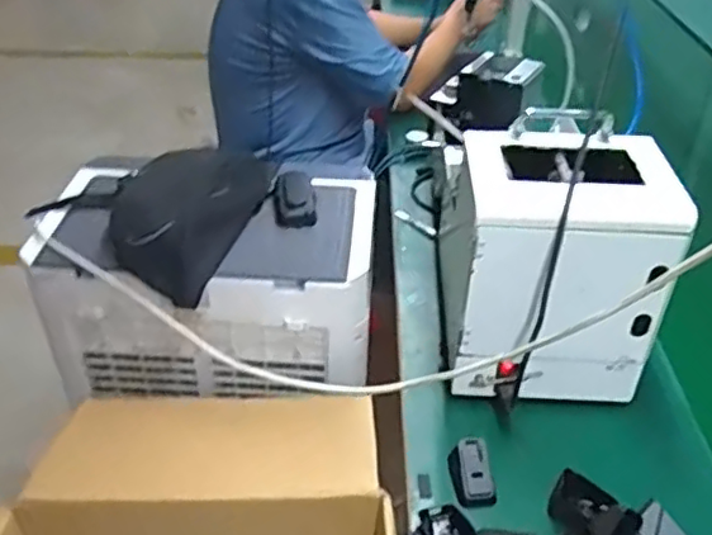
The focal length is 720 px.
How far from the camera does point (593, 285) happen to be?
768 mm

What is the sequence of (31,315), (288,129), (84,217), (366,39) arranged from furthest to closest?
(31,315) → (288,129) → (366,39) → (84,217)

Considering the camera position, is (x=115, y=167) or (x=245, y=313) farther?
(x=115, y=167)

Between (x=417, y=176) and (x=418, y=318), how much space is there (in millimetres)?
383

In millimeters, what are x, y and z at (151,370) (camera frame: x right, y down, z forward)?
(-283, 143, 1001)

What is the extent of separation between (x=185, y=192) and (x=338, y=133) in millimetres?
775

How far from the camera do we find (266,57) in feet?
4.91

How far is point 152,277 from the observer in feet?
2.84

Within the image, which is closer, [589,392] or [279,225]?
[589,392]

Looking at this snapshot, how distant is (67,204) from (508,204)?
1.947ft

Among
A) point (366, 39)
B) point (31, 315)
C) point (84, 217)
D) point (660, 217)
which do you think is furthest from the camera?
point (31, 315)

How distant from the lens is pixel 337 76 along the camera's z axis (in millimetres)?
1529

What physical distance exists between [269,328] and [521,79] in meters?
0.72

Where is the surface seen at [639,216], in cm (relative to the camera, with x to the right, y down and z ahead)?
(29.0, -5.3, 74.1)

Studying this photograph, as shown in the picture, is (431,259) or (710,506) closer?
(710,506)

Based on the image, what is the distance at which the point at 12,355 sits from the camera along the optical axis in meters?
1.96

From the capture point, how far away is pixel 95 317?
92.5 cm

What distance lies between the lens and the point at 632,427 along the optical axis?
87.0cm

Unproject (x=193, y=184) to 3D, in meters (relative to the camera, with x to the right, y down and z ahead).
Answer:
(-0.212, -0.108, 0.942)

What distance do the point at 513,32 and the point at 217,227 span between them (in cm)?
121.6

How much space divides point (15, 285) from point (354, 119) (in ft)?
3.77

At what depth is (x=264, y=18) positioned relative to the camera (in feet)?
4.91

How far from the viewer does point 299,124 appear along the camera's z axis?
161.0 cm
